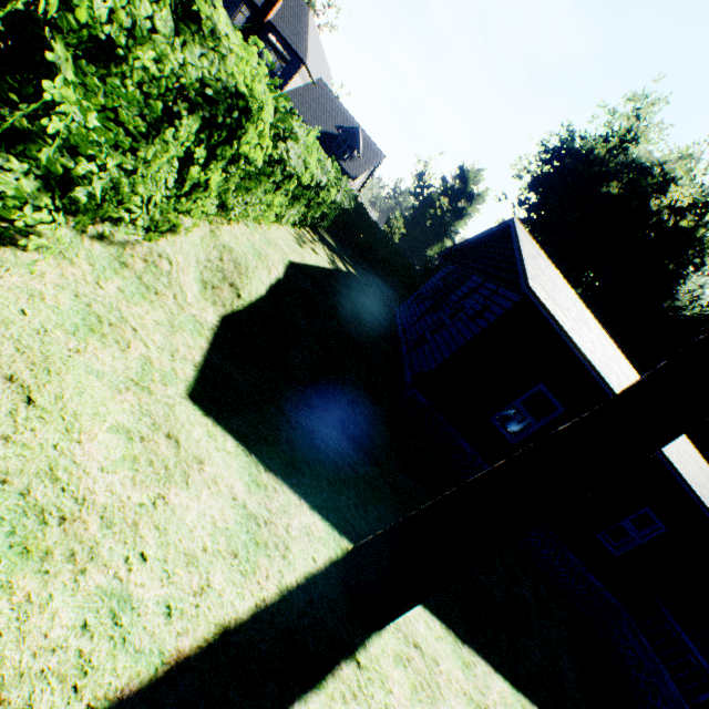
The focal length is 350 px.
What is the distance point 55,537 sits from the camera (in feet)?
8.16

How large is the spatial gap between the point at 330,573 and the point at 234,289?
493 cm

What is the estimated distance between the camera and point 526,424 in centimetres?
2023

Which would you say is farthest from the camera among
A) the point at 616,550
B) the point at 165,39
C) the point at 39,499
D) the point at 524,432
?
the point at 616,550

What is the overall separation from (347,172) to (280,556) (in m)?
38.1

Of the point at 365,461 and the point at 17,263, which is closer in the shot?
the point at 17,263

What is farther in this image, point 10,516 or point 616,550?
point 616,550

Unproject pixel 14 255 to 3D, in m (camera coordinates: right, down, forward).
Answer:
(-3.66, -1.07, 3.82)

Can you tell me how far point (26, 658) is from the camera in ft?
6.63

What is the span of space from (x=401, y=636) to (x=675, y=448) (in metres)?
9.99

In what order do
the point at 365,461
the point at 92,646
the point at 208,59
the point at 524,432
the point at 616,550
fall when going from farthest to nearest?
the point at 616,550 → the point at 524,432 → the point at 365,461 → the point at 208,59 → the point at 92,646

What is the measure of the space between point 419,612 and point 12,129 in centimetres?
695

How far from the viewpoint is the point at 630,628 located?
10586 millimetres

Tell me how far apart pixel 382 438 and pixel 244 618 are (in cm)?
487

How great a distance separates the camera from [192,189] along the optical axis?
553cm

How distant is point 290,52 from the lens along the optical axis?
3325cm

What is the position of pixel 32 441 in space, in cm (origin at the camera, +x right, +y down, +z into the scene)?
(-252, 68, 277)

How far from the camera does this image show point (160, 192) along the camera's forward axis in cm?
436

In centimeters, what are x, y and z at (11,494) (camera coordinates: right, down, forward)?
(-238, 97, 246)

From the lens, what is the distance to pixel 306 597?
3.74m

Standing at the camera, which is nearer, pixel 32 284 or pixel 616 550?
pixel 32 284

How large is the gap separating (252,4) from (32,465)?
44.7 meters

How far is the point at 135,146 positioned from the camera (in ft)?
12.2
